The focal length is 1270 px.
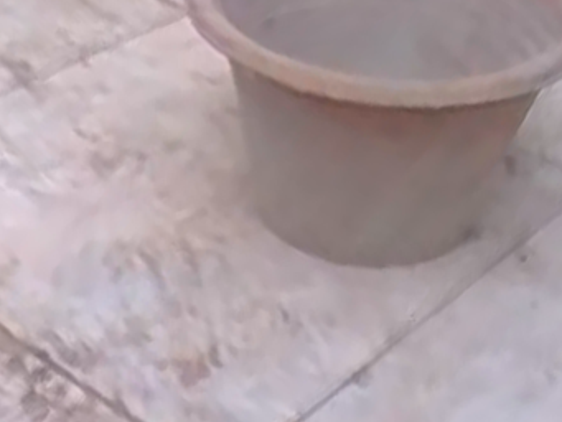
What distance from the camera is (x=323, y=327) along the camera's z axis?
0.774m

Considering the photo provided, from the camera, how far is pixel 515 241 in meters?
0.866

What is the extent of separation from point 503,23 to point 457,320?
219 mm

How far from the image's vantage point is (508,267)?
84.0 cm

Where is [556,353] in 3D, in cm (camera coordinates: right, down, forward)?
(16.5, 8.5, 76.3)

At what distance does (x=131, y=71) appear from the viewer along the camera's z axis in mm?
1029

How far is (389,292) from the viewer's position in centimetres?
80.7

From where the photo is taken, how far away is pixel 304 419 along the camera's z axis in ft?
2.296

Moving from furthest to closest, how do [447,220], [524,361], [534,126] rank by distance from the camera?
[534,126] > [447,220] > [524,361]

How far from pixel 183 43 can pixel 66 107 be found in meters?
0.121

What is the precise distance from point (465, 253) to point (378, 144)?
18.5 cm

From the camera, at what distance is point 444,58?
0.884 m

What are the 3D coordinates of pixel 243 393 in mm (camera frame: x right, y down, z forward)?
(-21, 102, 711)

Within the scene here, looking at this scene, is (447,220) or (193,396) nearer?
(193,396)

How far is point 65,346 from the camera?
0.743 m

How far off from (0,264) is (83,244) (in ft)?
0.182

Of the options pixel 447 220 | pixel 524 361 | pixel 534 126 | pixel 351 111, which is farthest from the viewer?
pixel 534 126

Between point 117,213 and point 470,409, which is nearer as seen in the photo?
point 470,409

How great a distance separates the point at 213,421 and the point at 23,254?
0.201 m

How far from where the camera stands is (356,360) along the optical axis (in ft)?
2.477

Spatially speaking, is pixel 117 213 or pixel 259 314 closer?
pixel 259 314

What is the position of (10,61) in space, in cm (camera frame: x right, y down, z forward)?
(-22.3, -12.3, 104.6)

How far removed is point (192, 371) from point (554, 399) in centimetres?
20.7
